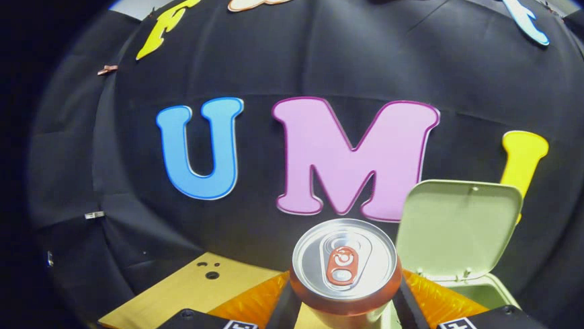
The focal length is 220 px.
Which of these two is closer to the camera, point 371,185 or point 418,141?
point 418,141

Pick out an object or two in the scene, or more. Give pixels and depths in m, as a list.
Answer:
- red pop can (344, 276): 0.087 m
- pale green garbage bin (459, 233): 0.219 m

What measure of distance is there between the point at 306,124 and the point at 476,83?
15.06 inches

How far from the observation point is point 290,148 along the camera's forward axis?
1.542 ft

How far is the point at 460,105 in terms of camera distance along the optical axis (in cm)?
31.7

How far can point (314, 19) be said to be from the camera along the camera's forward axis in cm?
39.1

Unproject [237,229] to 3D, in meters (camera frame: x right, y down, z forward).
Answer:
(-0.176, 0.219, 0.621)

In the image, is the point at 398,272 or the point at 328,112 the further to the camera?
the point at 328,112

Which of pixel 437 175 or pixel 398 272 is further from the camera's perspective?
pixel 437 175

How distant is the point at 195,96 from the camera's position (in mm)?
514

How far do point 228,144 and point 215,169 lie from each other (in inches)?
3.28

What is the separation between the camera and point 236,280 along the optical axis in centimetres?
62.8

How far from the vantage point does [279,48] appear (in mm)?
432

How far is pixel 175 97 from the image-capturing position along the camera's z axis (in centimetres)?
52.8

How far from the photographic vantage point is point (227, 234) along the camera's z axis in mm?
653

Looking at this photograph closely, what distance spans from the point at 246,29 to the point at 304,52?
0.189 metres

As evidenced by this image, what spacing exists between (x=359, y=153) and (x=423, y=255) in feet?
0.838

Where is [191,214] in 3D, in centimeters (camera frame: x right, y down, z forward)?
(-36.0, 18.1, 67.3)
